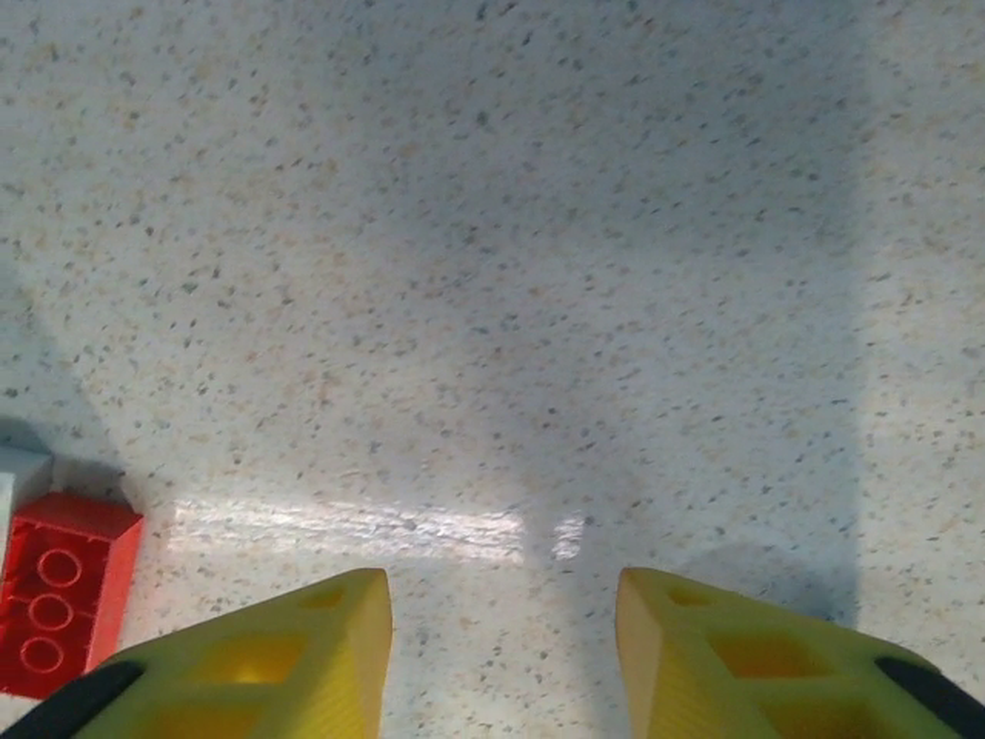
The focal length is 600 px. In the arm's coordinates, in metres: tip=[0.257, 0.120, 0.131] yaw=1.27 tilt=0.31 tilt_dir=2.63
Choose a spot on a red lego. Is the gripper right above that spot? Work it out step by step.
Red lego: at (57, 595)
Where the gripper would land: (477, 423)
Gap right in the image: about -0.138 m
Gap up in the image: about -0.049 m
Image right, in the arm's axes = (cos(yaw), sin(yaw)) = (cos(1.27), sin(1.27)) = (0.296, 0.955)
Image up, in the arm's axes = (-sin(yaw), cos(yaw)) = (-0.955, 0.296)
Move = gap right * image right + gap up * image up = -0.138 * (0.296, 0.955) + (-0.049) * (-0.955, 0.296) = (0.006, -0.146) m
New position = tip + move = (0.257, 0.120) + (0.006, -0.146) = (0.263, -0.026) m
Length of the move = sqrt(0.006^2 + (-0.146)^2) = 0.146 m
Lined up (within 0.02 m)? 0.146 >= 0.02, so no
